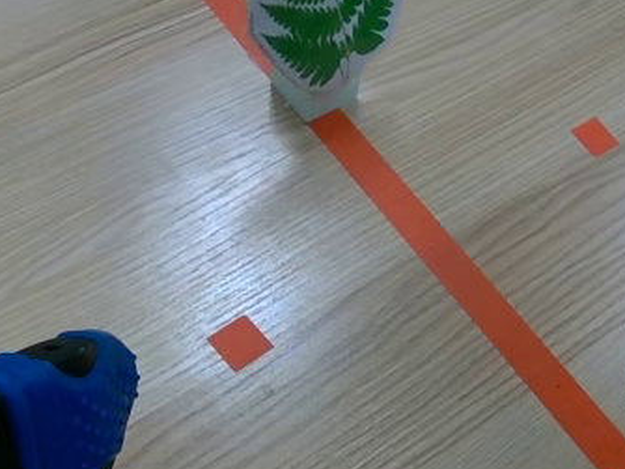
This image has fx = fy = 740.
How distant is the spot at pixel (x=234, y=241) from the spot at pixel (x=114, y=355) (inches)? 8.8 in
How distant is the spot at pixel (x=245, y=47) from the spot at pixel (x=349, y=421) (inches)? 8.1 in
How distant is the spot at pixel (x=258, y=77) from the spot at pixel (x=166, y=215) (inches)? 3.7 in
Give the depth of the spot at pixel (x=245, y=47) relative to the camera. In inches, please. 15.5 in
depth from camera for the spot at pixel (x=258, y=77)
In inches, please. 15.1 in
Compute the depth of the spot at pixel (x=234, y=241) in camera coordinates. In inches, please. 13.0 in
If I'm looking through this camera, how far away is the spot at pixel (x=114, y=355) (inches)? 4.3 in
